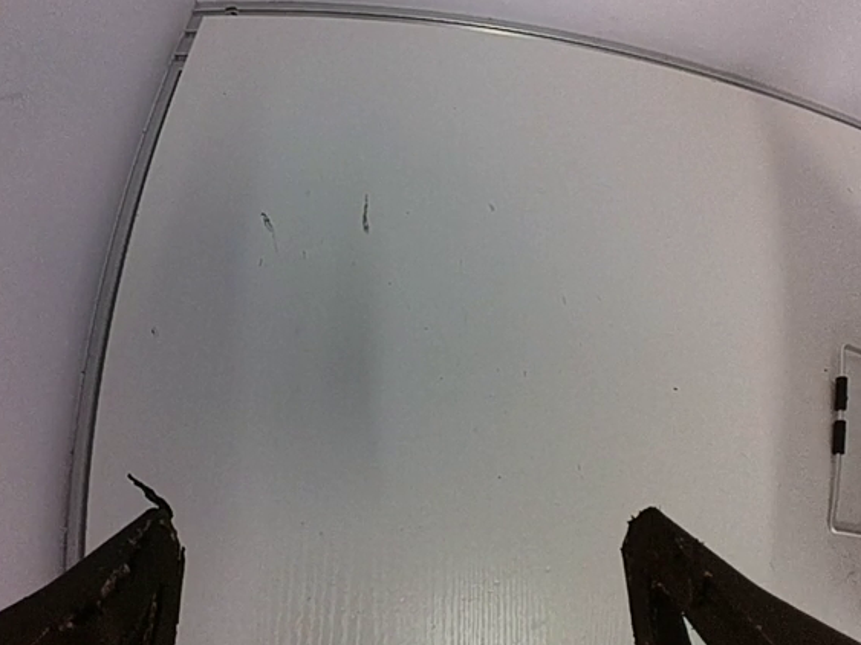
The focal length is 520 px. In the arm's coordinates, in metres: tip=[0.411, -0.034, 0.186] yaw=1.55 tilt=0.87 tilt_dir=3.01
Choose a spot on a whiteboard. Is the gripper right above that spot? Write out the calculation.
Whiteboard: at (473, 295)
Where the gripper would land: (366, 510)
Offset right in the image ≈ 0.062 m
Offset up in the image ≈ 0.127 m
Image right, in the arm's axes = (cos(yaw), sin(yaw)) = (cos(1.55), sin(1.55)) = (0.021, 1.000)
Image up, in the arm's axes = (-sin(yaw), cos(yaw)) = (-1.000, 0.021)
Move = offset right · image right + offset up · image up = 0.062 · (0.021, 1.000) + 0.127 · (-1.000, 0.021) = (-0.126, 0.065) m
Target = tip + move = (0.411, -0.034) + (-0.126, 0.065) = (0.285, 0.031) m
Distance to move = √((-0.126)² + 0.065²) = 0.142 m
Lined up (within 0.02 m)? 0.142 ≥ 0.02, so no
